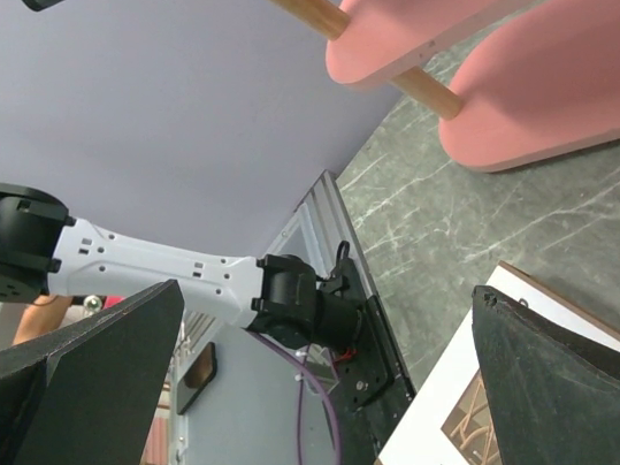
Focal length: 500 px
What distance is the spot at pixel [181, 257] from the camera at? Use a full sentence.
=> In camera coordinates, the spot at pixel [181, 257] has a depth of 50.3 cm.
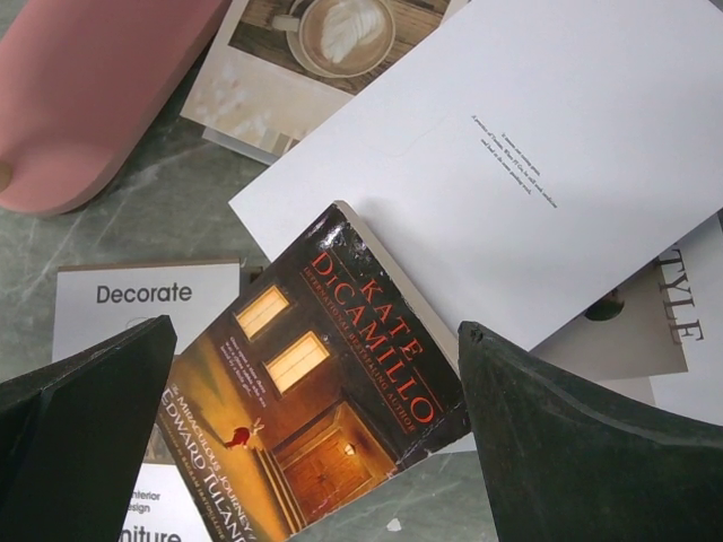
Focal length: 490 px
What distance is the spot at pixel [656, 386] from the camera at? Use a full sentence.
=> In camera coordinates, the spot at pixel [656, 386] has a depth of 28.6 cm.
